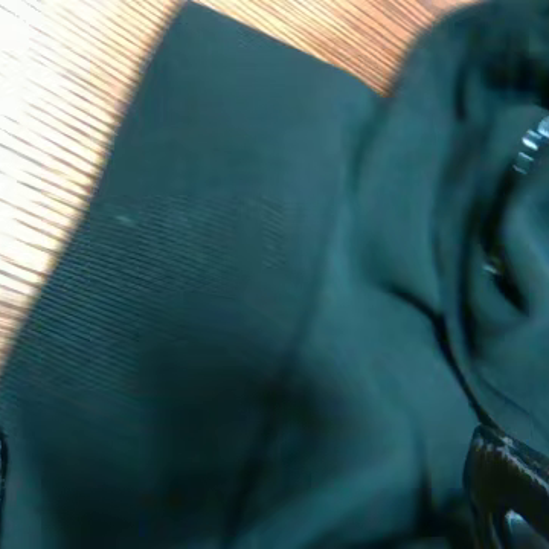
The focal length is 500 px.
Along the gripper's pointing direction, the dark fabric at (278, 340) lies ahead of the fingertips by 4.3 cm.
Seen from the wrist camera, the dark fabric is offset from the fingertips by 1.2 cm to the right.
